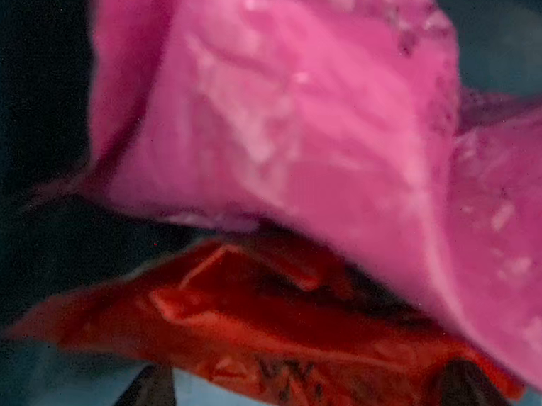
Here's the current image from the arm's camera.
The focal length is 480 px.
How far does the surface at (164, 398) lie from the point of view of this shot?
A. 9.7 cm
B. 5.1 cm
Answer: A. 9.7 cm
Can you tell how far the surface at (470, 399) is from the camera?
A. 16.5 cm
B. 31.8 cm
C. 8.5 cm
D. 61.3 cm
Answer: C. 8.5 cm
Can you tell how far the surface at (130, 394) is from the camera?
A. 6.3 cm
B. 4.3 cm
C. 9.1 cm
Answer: C. 9.1 cm
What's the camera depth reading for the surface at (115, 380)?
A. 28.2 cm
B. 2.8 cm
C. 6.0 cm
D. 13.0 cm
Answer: D. 13.0 cm
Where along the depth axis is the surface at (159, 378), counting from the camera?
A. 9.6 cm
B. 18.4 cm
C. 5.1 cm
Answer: A. 9.6 cm
